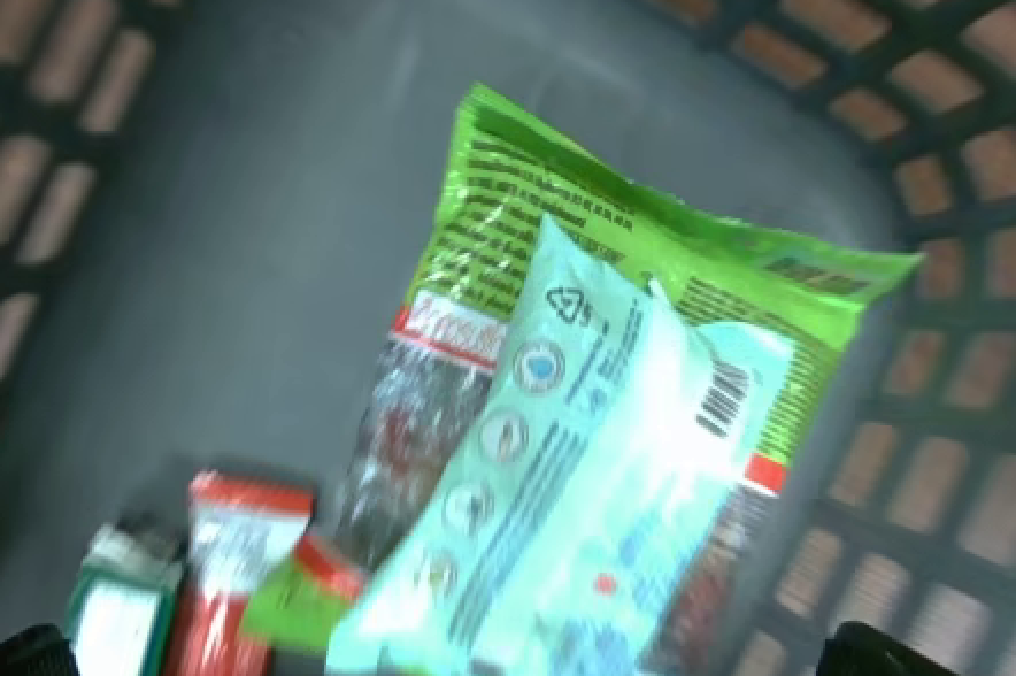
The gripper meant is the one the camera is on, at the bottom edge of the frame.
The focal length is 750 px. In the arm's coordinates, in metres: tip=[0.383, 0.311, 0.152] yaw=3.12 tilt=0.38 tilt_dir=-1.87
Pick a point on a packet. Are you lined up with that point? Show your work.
Packet: pixel (513, 601)
Going straight down, the gripper lands at: (401, 470)
Error right in the picture ≈ 0.028 m
Error up in the picture ≈ -0.026 m
Picture right, in the arm's axes = (cos(yaw), sin(yaw)) = (cos(3.12), sin(3.12)) = (-1.000, 0.022)
Picture up, in the arm's axes = (-sin(yaw), cos(yaw)) = (-0.022, -1.000)
Move = error right × picture right + error up × picture up = 0.028 × (-1.000, 0.022) + (-0.026) × (-0.022, -1.000) = (-0.027, 0.027) m
Target = tip + move = (0.383, 0.311) + (-0.027, 0.027) = (0.356, 0.338) m
Length of the move = √((-0.027)² + 0.027²) = 0.038 m
Lined up (within 0.02 m)? 0.038 ≥ 0.02, so no
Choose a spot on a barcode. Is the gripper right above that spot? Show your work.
Barcode: pixel (729, 382)
Going straight down, the gripper lands at: (401, 470)
Error right in the picture ≈ 0.089 m
Error up in the picture ≈ 0.029 m
Picture right, in the arm's axes = (cos(yaw), sin(yaw)) = (cos(3.12), sin(3.12)) = (-1.000, 0.022)
Picture up, in the arm's axes = (-sin(yaw), cos(yaw)) = (-0.022, -1.000)
Move = error right × picture right + error up × picture up = 0.089 × (-1.000, 0.022) + 0.029 × (-0.022, -1.000) = (-0.090, -0.027) m
Target = tip + move = (0.383, 0.311) + (-0.090, -0.027) = (0.293, 0.284) m
Length of the move = √((-0.090)² + (-0.027)²) = 0.094 m
Lined up (within 0.02 m)? 0.094 ≥ 0.02, so no
